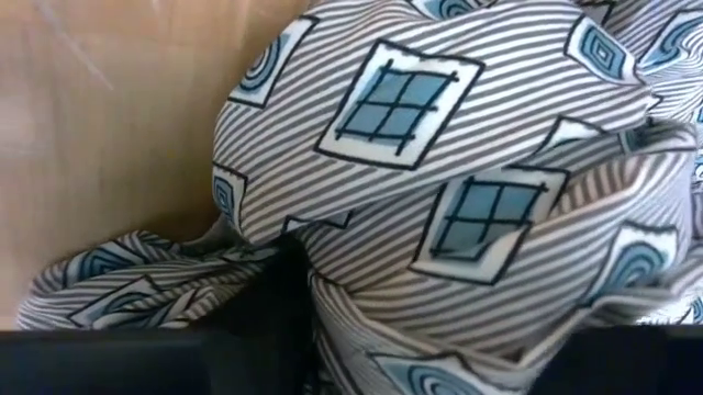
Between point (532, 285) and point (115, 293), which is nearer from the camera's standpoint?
point (532, 285)

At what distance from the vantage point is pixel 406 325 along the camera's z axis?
6.1 centimetres

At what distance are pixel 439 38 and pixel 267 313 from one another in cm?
5.7

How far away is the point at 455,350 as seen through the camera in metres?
0.058

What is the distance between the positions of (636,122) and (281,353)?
7.3 centimetres

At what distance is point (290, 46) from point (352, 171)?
0.028 metres

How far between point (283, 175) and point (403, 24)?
0.035 metres

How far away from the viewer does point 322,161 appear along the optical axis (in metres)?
0.065

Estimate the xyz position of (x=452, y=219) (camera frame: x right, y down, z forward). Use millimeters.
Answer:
(17, 4, 61)

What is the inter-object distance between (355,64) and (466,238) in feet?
0.121

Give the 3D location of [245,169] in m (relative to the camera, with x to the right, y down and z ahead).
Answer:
(-0.021, -0.005, 0.071)

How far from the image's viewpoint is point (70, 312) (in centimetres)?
7.6

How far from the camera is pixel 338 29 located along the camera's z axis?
0.223ft

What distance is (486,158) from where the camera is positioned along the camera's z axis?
5.8 cm

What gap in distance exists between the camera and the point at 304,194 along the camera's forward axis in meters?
0.066

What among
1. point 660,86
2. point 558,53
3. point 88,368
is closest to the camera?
point 88,368

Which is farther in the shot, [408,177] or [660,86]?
[660,86]

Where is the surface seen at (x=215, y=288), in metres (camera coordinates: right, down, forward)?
(-0.029, 0.019, 0.076)

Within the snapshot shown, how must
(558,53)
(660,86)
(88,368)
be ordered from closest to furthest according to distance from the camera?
(88,368) → (558,53) → (660,86)

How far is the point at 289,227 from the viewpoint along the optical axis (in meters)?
0.069

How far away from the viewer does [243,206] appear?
7.1 centimetres
